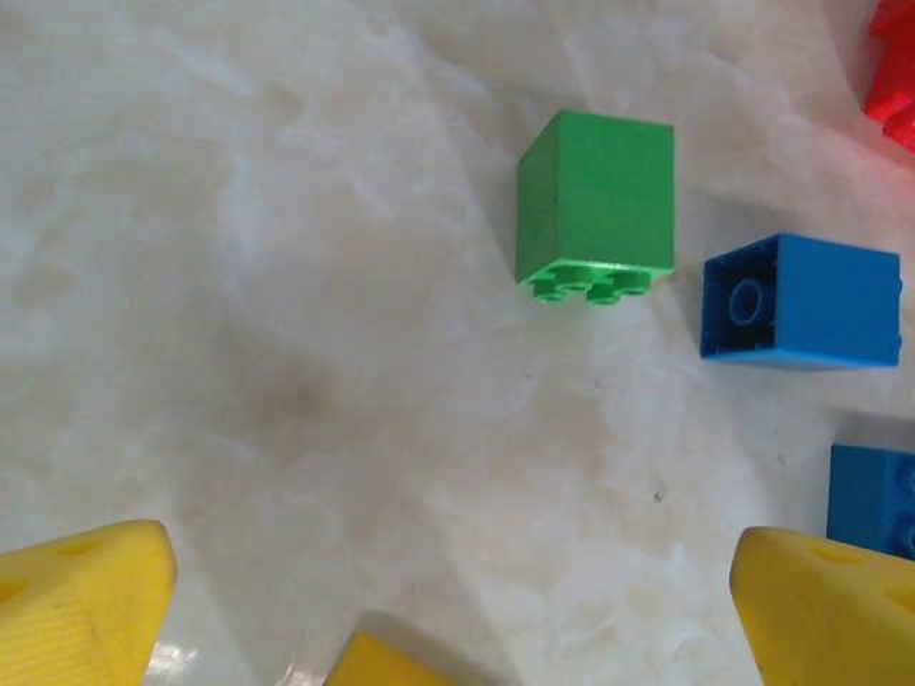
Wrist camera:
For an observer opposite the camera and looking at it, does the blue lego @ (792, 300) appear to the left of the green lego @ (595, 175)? Yes
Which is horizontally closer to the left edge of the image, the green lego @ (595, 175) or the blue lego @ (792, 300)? The green lego
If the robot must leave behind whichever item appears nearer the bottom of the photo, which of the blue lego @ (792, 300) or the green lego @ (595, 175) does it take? The green lego
